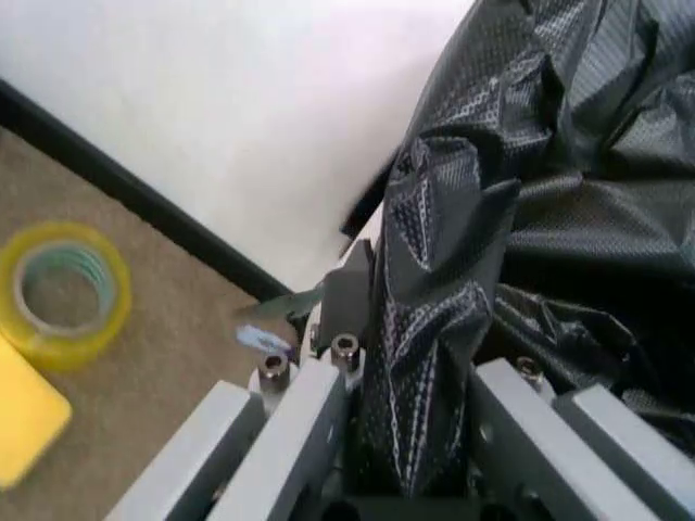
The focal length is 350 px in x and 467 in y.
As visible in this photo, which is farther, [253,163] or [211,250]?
[211,250]

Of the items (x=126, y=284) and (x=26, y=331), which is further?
(x=126, y=284)

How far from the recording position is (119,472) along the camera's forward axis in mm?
385

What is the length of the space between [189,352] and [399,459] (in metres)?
0.464

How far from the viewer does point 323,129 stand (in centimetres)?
40.7

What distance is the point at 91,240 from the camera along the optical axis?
1.328 feet

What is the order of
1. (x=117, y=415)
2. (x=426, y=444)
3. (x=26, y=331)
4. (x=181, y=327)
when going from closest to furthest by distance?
(x=426, y=444) < (x=26, y=331) < (x=117, y=415) < (x=181, y=327)

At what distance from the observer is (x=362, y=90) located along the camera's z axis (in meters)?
0.376

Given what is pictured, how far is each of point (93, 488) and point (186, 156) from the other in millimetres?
293

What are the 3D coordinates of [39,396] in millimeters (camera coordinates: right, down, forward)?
(-298, 98, 340)

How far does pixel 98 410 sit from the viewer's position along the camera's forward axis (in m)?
0.391

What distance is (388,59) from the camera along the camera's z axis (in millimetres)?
354

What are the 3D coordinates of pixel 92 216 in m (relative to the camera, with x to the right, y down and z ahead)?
(-0.325, -0.045, 0.449)

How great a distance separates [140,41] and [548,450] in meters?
0.428

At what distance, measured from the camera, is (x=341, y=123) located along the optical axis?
401mm

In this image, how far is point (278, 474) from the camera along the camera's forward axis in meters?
0.061

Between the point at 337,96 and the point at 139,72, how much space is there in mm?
213

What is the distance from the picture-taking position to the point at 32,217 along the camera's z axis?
404 mm

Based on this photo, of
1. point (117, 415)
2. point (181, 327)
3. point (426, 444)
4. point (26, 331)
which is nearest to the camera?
point (426, 444)

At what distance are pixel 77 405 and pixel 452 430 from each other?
1.452 feet

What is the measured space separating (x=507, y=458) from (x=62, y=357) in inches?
16.95

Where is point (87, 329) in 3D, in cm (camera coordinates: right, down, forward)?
(-27.8, 5.4, 37.6)
